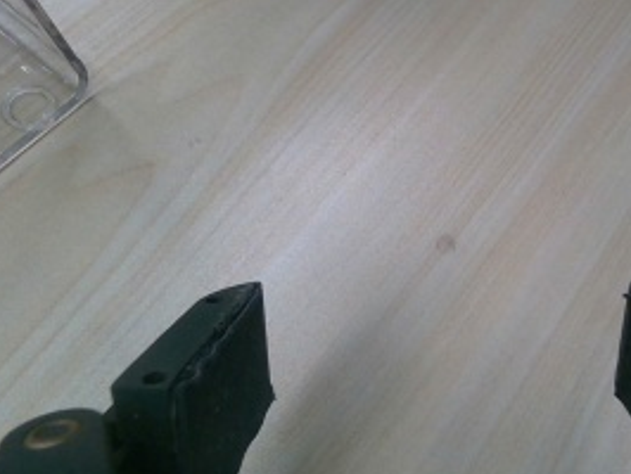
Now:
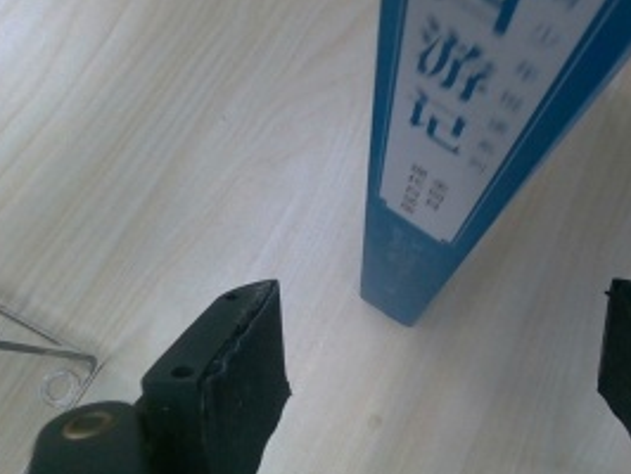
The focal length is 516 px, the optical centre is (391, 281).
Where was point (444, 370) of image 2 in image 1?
[545, 205]
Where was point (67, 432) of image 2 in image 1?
on the gripper
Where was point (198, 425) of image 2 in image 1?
on the gripper
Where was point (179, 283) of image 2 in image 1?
[218, 25]
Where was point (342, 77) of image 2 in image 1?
out of view
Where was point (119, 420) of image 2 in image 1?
on the gripper
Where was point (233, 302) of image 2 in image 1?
on the gripper
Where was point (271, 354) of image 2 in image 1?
on the gripper
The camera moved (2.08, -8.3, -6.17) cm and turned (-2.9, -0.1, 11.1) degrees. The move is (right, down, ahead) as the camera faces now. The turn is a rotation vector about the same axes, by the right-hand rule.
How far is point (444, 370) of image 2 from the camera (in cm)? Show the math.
Match in image 1: (545, 205)
Lens distortion: small
Without the rotation = (545, 205) rotated by (2.9, 0.1, -11.1) degrees = (527, 149)
Disparity in y = 149 − 370 = -221 px
Pixels from centre = 149 − 281 = -132 px
Depth = (focal length × move down − pixels from centre × move ahead) / disparity = (516 × (-8.3) − (-132) × (-6.17)) / (-221) = (-4282.8 − 814.44) / (-221) = -5097.24 / (-221) = 23.1 cm
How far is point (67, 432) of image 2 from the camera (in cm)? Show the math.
Match in image 1: it moves with the camera, so can't triangulate
Depth by eye ≈ 6.4 cm
